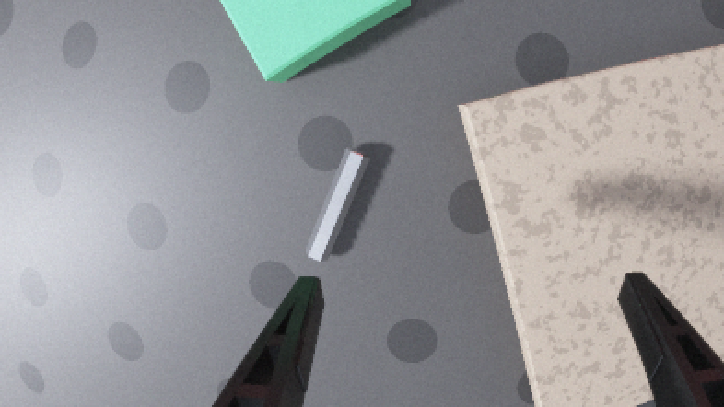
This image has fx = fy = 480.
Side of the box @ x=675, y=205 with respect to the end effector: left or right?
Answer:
right
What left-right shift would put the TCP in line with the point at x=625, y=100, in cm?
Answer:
right 5.0
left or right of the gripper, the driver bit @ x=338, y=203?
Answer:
left
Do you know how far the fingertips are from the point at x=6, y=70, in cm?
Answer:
20.6
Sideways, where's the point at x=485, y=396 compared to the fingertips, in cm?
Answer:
right 1.3
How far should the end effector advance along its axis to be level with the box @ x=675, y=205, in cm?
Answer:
4.7
